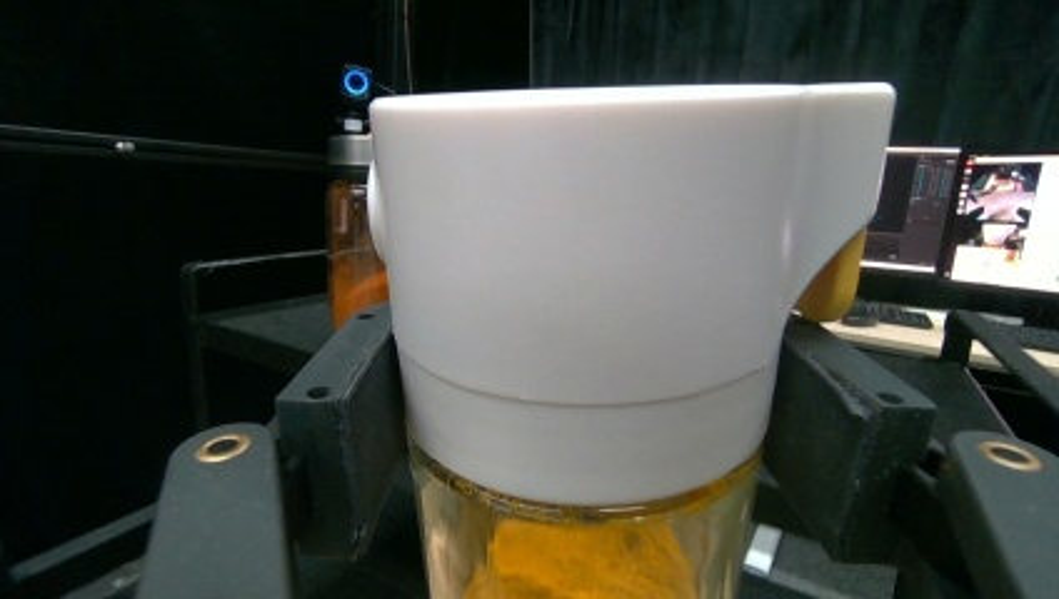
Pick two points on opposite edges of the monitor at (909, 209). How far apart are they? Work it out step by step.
Physical size ≈ 33.6 cm
Edges: (899, 269), (921, 148)
Size in the image = √((921 - 899)² + (269 - 148)²) = 123 px
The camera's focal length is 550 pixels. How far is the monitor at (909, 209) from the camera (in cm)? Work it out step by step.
Depth = focal length × physical size / size in the image = 550 × 33.6 / 123 = 150.2 cm
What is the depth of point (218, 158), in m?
1.036
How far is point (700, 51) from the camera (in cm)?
249.2
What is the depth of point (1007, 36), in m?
2.041
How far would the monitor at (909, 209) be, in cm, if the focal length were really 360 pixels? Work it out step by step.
Depth = focal length × physical size / size in the image = 360 × 33.6 / 123 = 98.3 cm
